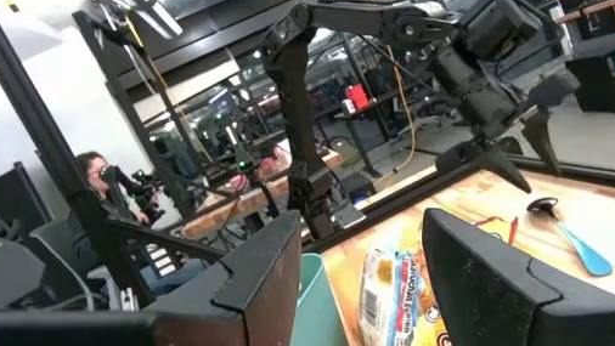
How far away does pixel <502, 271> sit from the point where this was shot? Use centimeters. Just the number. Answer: 6.8
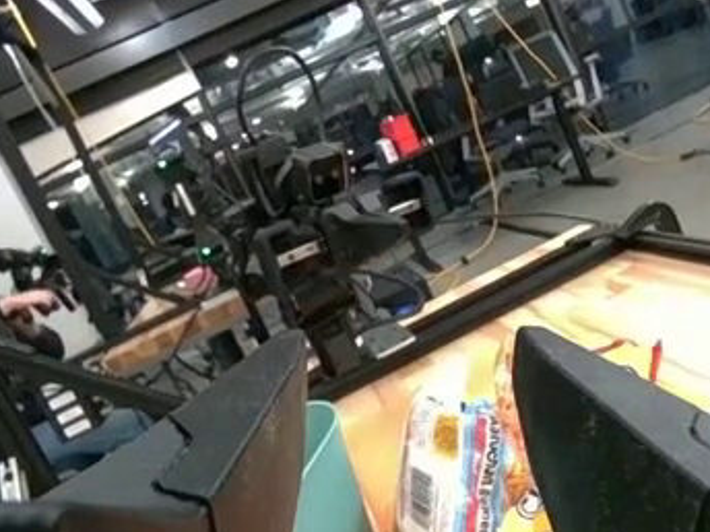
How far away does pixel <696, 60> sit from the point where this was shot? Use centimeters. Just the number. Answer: 468.2
